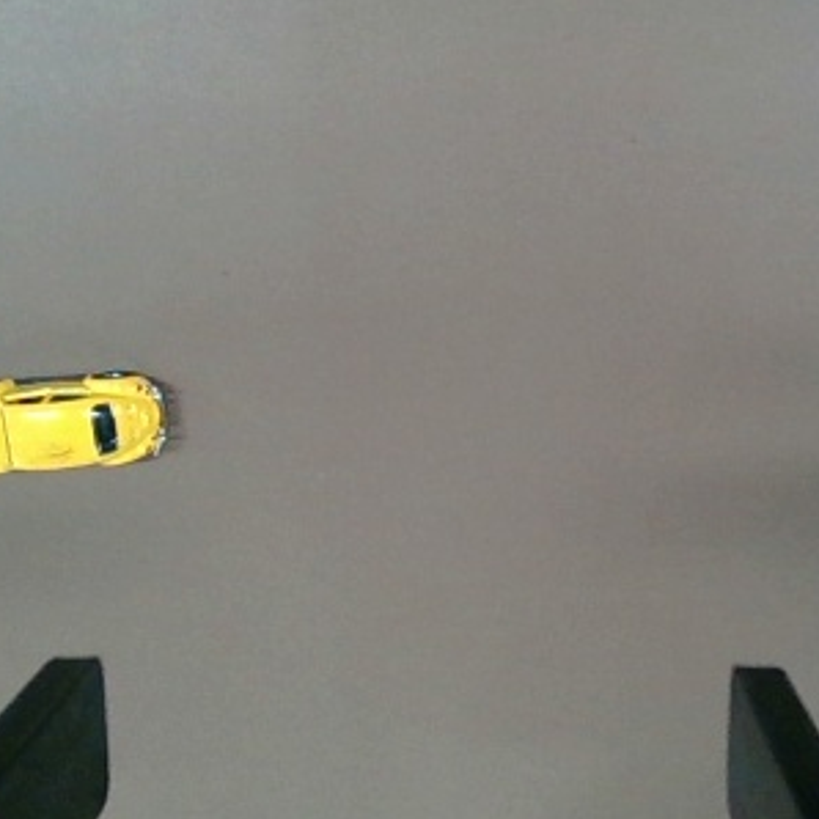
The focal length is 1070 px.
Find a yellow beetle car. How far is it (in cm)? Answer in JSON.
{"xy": [59, 421], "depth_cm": 52.1}
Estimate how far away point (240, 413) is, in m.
0.552
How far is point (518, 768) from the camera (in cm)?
58.4
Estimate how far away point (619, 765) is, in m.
0.583
